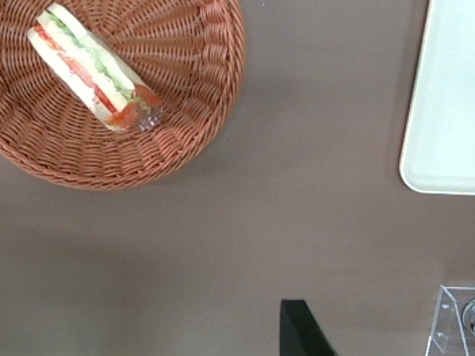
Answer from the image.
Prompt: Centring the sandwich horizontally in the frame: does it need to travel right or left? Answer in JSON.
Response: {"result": "right"}

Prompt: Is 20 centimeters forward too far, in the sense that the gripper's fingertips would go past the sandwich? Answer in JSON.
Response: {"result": false}

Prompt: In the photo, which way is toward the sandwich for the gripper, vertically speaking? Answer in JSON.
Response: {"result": "up"}

